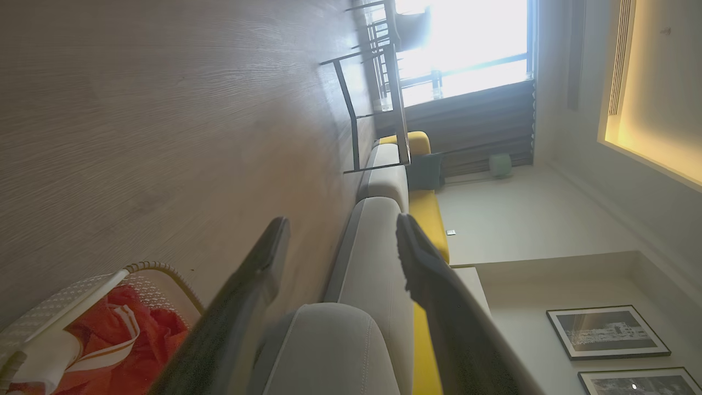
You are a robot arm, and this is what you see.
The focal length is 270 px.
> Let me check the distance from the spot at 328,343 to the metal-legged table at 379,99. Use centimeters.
About 309.3 cm.
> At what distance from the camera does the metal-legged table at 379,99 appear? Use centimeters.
About 333.3 cm.
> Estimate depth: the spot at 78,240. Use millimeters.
About 391 mm.
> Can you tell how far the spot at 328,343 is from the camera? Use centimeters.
About 66.1 cm.
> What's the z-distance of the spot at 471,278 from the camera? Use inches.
About 100.0 in.
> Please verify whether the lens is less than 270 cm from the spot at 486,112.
No.
